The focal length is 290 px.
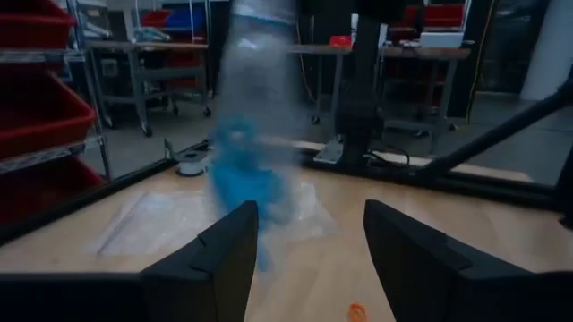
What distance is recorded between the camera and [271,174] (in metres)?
0.20

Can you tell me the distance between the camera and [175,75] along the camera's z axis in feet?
12.36

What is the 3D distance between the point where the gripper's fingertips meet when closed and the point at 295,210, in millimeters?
366

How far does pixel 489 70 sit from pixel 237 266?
6019 millimetres

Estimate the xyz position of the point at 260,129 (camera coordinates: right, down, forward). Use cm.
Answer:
(-1.8, -2.3, 19.4)

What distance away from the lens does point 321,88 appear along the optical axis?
377.7 cm

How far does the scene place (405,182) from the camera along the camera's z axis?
0.57 m

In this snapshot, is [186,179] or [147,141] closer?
[186,179]

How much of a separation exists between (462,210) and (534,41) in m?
5.70

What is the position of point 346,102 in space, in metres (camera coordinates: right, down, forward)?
(0.114, -0.119, 0.565)

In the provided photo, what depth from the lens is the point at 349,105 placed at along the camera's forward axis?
0.56 meters

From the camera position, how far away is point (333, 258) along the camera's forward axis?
14.31 inches

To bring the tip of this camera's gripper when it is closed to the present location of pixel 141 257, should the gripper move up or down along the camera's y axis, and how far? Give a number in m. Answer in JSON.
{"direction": "down", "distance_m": 0.097}

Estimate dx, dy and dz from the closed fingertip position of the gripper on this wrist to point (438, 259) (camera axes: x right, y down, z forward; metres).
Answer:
(0.023, 0.002, -0.045)

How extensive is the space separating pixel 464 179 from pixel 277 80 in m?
0.52

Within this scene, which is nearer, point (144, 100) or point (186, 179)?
point (186, 179)

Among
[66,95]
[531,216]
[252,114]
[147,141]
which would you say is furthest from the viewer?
[147,141]

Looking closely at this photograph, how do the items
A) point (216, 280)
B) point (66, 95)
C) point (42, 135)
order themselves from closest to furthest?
point (216, 280)
point (42, 135)
point (66, 95)

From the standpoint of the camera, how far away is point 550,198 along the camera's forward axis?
496 mm

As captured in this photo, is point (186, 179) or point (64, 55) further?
point (64, 55)

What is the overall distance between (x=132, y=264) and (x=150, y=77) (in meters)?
3.60

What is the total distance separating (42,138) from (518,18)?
6.02m

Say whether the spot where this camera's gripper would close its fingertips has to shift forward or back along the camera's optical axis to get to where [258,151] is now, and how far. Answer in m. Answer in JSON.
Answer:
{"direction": "forward", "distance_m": 0.086}

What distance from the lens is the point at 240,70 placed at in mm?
189

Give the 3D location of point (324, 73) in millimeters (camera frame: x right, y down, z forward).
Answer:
(461, -1147, 3696)

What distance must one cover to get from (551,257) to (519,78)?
572.1cm

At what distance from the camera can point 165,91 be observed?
3.87 m
